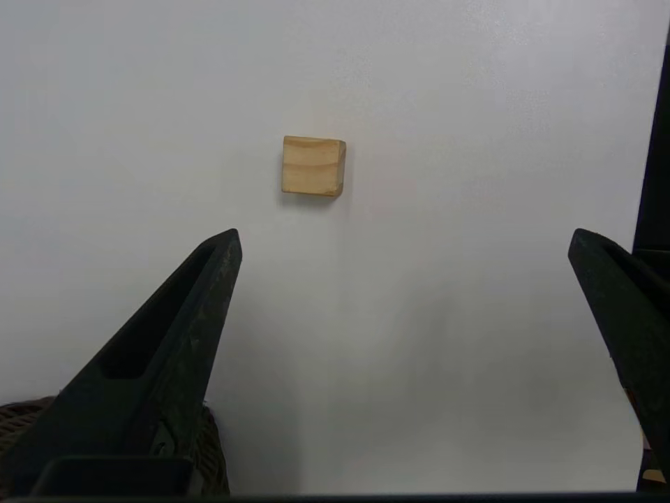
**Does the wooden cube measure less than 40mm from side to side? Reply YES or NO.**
YES.

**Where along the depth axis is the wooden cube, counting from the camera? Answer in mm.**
200mm.

